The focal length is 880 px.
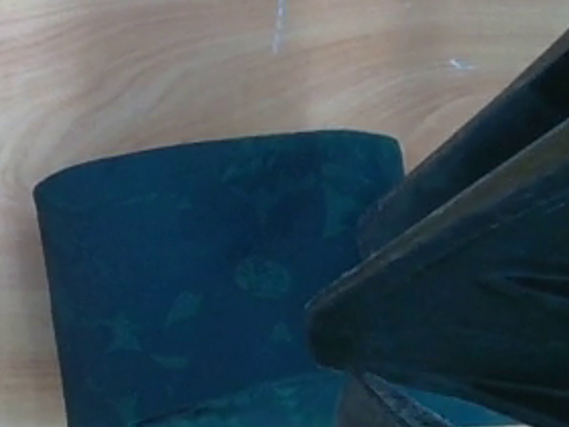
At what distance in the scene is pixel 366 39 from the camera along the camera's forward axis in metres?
0.262

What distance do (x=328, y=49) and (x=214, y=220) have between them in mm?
84

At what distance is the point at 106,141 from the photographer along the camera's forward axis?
23.7cm

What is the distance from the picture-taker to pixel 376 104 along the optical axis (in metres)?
0.262

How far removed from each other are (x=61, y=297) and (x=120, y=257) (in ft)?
0.064

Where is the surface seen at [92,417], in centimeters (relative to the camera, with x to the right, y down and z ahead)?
(-4.3, 4.6, 19.1)

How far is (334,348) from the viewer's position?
0.156m

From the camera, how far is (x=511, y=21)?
0.276m

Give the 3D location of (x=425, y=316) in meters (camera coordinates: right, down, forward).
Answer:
(0.022, 0.017, 0.147)

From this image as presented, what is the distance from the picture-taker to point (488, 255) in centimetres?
13.7

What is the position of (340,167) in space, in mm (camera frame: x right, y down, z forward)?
(11, -10, 202)

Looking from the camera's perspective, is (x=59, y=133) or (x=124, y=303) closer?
(x=124, y=303)

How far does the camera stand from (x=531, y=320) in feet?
0.460

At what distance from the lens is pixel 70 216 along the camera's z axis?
0.656ft

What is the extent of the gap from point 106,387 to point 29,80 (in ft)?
0.296

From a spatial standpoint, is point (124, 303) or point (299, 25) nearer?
point (124, 303)

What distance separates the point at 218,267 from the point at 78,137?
0.067 meters

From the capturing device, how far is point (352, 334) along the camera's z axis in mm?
153

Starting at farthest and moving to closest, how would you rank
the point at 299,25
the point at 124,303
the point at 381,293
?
the point at 299,25 > the point at 124,303 > the point at 381,293

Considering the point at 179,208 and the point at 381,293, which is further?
the point at 179,208

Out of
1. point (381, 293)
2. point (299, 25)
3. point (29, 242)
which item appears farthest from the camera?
point (299, 25)

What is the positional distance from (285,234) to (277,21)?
0.082 metres

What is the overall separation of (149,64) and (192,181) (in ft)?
0.196
